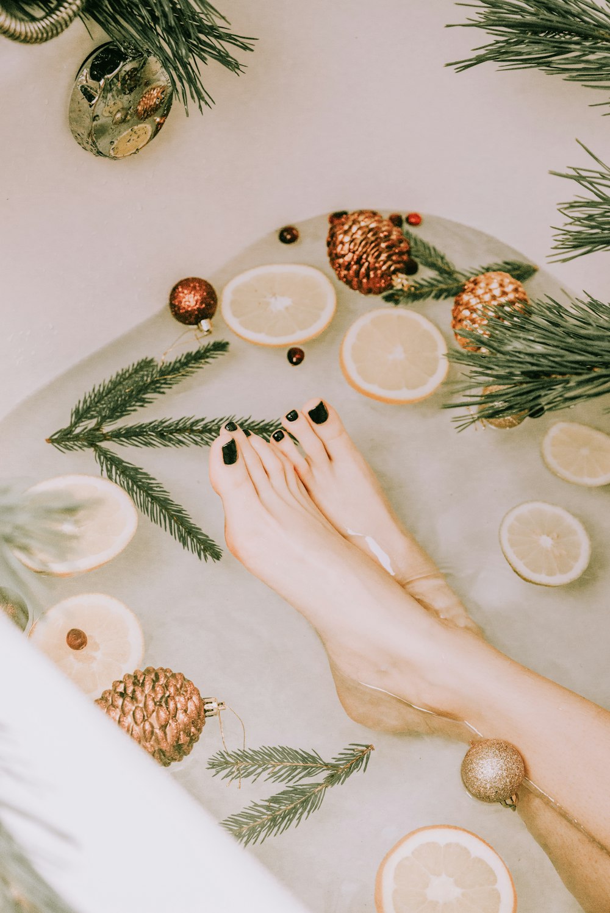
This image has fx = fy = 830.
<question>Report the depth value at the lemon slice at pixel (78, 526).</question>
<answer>Approximately 54.3cm</answer>
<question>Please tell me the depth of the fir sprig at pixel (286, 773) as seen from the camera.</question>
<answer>Approximately 52.5cm</answer>
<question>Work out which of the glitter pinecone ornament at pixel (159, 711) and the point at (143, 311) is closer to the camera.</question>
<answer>The glitter pinecone ornament at pixel (159, 711)</answer>
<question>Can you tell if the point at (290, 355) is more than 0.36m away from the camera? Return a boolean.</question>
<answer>True</answer>
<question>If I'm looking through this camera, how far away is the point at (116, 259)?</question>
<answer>Approximately 59.1cm</answer>
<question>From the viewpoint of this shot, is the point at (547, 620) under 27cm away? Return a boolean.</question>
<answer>False</answer>
